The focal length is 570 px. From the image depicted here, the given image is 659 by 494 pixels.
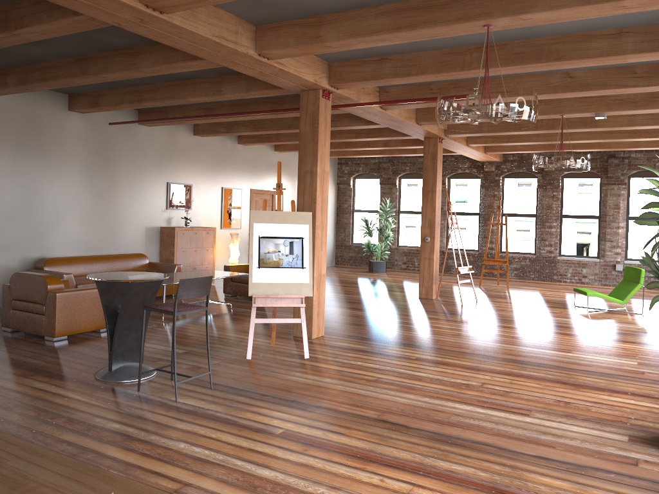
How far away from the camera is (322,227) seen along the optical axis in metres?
7.15

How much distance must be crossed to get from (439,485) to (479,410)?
1446 mm

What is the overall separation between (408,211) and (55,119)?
32.6 ft

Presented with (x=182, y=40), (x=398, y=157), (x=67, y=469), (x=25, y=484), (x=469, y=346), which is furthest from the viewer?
(x=398, y=157)

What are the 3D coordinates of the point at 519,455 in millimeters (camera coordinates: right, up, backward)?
(1243, -1538, -3739)

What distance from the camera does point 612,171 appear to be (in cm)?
1353

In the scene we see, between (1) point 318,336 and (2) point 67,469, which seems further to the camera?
(1) point 318,336

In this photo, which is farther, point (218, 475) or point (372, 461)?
point (372, 461)

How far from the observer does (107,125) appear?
1008cm

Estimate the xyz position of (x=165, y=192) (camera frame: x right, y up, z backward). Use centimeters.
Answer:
(-326, 57, -1131)

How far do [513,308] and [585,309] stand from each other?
4.51 ft

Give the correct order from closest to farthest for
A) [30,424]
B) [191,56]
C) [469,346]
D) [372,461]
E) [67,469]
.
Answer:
1. [67,469]
2. [372,461]
3. [30,424]
4. [191,56]
5. [469,346]

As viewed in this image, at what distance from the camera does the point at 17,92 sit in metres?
8.04

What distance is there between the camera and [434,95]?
779cm

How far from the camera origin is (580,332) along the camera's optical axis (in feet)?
26.4

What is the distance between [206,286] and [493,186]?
1165 cm

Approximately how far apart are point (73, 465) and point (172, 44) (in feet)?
13.4

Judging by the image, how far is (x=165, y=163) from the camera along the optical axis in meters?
11.3

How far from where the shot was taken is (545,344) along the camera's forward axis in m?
7.16

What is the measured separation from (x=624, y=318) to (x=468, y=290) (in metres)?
3.55

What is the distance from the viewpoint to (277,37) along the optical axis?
5.53 metres

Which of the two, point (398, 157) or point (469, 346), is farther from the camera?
point (398, 157)

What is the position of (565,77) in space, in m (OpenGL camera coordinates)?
(2.88, 1.75, -6.97)
